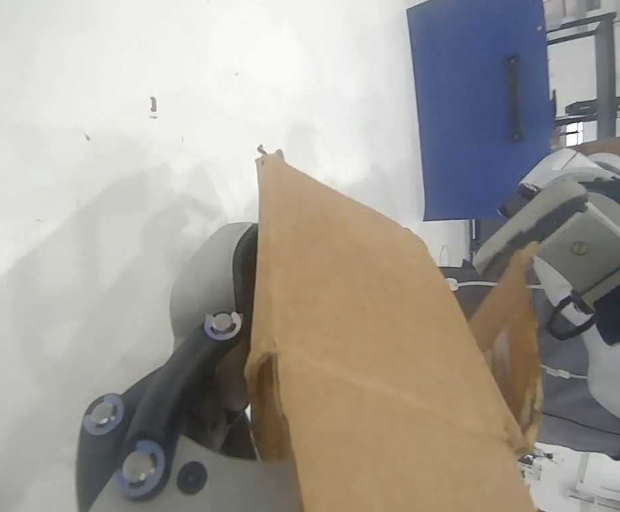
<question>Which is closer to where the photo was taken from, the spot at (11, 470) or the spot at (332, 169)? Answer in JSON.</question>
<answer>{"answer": "spot at (11, 470)"}</answer>
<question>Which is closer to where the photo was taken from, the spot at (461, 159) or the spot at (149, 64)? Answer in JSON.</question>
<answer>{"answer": "spot at (149, 64)"}</answer>
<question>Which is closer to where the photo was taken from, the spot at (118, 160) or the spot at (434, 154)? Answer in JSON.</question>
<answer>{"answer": "spot at (118, 160)"}</answer>
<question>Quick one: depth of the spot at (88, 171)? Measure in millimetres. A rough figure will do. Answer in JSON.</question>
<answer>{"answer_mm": 138}</answer>
